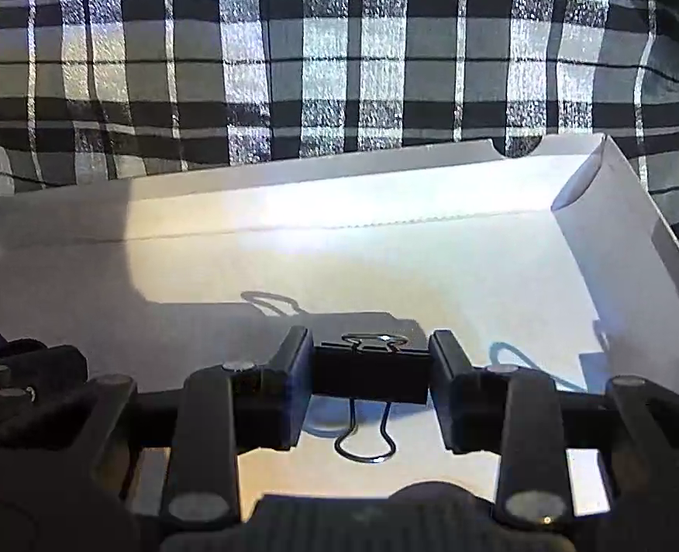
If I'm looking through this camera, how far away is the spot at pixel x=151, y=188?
roughly 9.0 inches
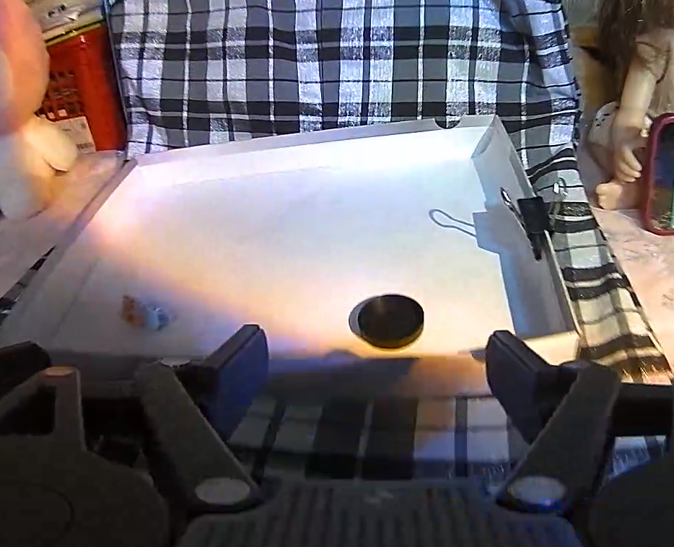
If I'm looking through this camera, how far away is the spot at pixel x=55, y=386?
roughly 3.3 inches
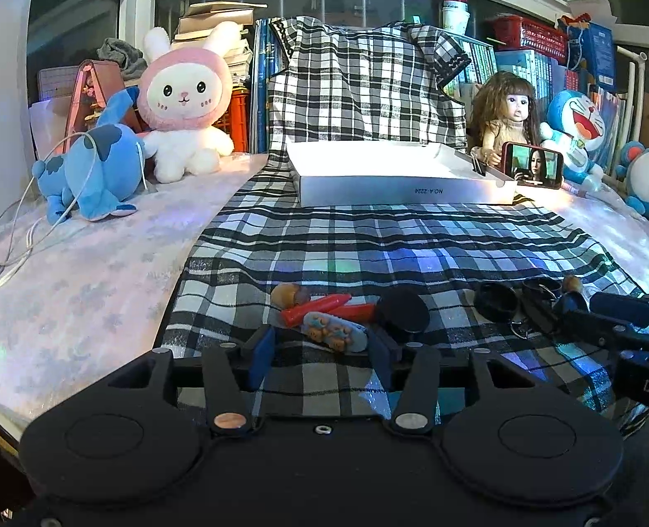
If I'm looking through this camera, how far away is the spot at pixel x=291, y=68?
roughly 19.9 inches
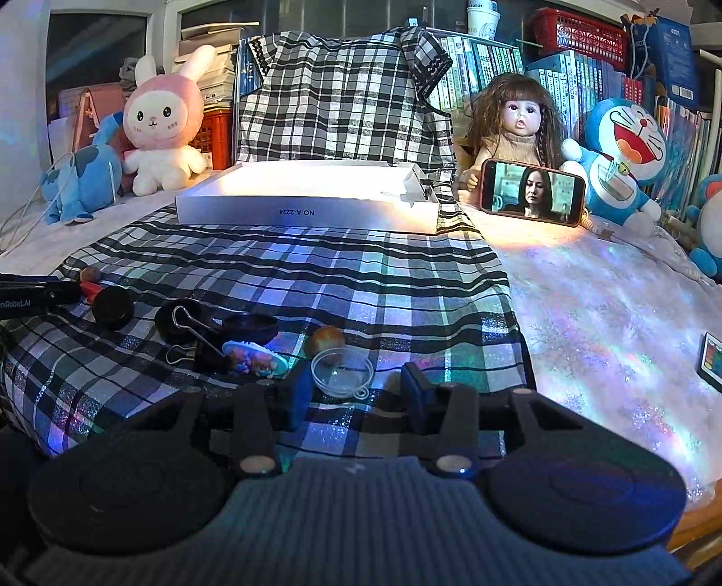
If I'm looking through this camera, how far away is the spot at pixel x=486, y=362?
roughly 7.0 inches
